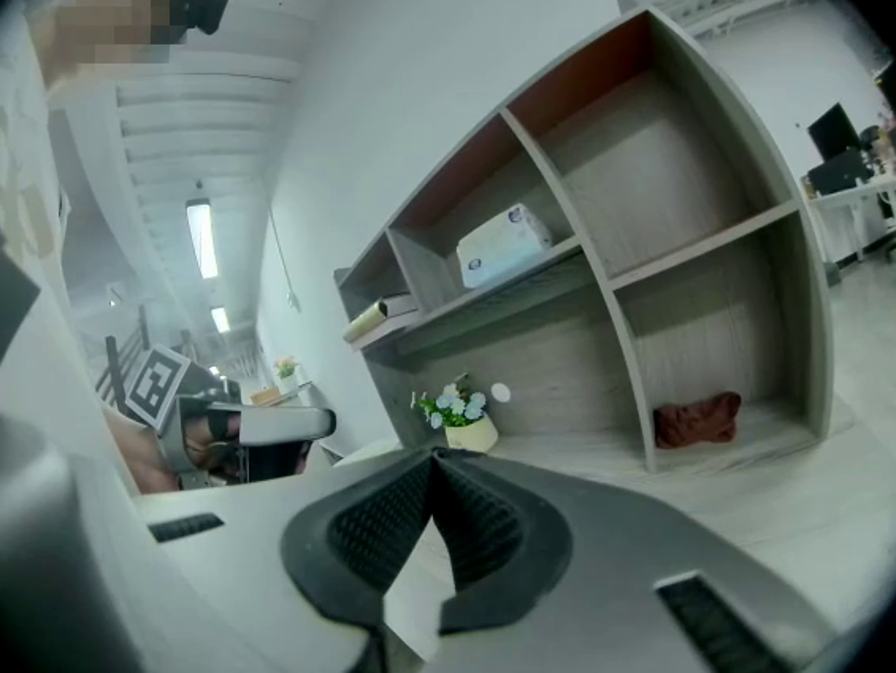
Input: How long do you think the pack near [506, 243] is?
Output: ~0.138m
